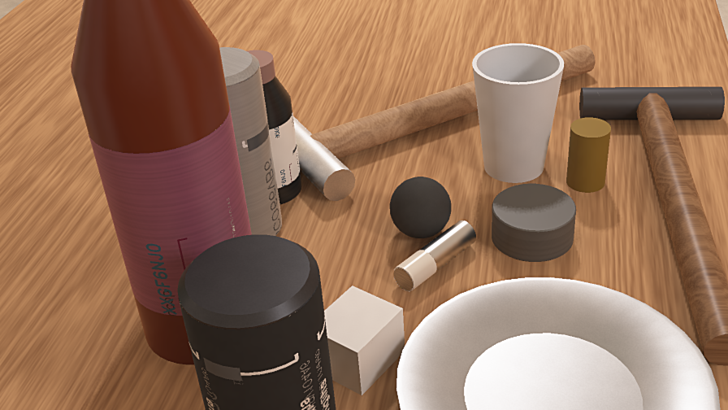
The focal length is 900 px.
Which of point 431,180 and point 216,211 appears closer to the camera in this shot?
point 216,211

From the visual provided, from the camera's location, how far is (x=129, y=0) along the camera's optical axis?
16.69 inches

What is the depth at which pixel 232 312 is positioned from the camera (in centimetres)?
39.2

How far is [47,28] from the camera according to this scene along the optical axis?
974mm

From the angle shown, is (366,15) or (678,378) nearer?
(678,378)

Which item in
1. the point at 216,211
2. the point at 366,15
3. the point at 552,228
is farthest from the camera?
the point at 366,15

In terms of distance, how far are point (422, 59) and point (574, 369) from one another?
0.419 metres

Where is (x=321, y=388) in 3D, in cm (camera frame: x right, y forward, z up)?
(-2.1, 43.7, -8.9)

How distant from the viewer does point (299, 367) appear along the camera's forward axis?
415mm

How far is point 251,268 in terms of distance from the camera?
416 millimetres

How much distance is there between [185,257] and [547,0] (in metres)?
0.595

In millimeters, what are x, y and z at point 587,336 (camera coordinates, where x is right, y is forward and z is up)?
(133, 530, -78)

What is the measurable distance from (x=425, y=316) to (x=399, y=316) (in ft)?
0.155

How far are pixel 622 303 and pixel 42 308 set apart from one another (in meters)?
0.371

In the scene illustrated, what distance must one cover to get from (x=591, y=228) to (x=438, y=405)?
0.203 metres

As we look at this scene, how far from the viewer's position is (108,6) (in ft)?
1.394

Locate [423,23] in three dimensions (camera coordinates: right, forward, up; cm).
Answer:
(6.1, 92.2, 18.7)

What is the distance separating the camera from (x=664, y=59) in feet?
2.697

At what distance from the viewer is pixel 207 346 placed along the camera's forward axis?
1.324 feet

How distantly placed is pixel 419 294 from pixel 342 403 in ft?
0.335

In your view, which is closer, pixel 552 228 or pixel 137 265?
pixel 137 265

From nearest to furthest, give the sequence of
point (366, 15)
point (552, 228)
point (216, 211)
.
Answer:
point (216, 211), point (552, 228), point (366, 15)

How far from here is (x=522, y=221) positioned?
0.591m
